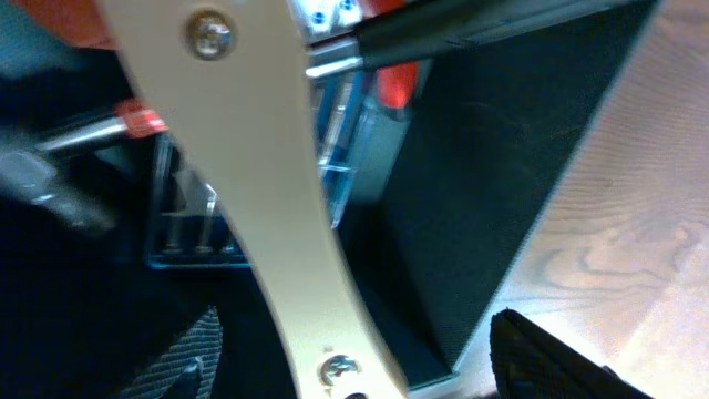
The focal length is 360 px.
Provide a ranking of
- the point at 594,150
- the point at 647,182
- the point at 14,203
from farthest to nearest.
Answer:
the point at 647,182 > the point at 594,150 > the point at 14,203

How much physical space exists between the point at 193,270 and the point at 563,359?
0.12 metres

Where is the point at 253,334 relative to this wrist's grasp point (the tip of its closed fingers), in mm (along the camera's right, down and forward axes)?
(-34, 11, 25)

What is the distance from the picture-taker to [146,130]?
9.0cm

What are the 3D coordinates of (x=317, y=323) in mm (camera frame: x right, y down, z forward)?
(-8, 26, 77)

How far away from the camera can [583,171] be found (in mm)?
284

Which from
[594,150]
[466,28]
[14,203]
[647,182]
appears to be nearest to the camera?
[466,28]

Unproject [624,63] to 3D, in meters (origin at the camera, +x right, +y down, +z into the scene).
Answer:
(0.072, -0.037, 0.096)

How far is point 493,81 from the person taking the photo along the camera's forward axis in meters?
0.13

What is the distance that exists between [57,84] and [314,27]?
3.06 inches

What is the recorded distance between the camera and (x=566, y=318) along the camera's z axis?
426 millimetres

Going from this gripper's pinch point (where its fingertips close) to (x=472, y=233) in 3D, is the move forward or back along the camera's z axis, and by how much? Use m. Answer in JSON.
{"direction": "forward", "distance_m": 0.035}

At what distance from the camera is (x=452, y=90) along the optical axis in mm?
146

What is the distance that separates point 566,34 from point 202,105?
10.7 centimetres

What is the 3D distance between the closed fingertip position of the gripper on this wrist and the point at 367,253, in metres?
0.09

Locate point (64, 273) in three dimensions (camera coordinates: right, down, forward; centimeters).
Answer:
(-9.5, 2.4, 11.6)

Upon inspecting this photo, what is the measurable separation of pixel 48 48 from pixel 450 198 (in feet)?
0.44

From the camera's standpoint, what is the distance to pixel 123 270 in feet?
0.41

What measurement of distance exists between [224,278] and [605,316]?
56.6 cm

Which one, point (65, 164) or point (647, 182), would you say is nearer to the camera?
point (65, 164)

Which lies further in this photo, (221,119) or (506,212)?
(506,212)

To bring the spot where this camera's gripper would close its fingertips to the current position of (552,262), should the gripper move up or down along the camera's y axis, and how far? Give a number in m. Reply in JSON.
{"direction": "down", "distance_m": 0.024}

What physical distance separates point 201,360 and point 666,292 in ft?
2.61

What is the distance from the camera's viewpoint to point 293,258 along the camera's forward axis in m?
0.07

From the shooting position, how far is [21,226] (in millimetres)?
108

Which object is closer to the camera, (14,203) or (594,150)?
(14,203)

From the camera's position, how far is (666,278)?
1.927 feet
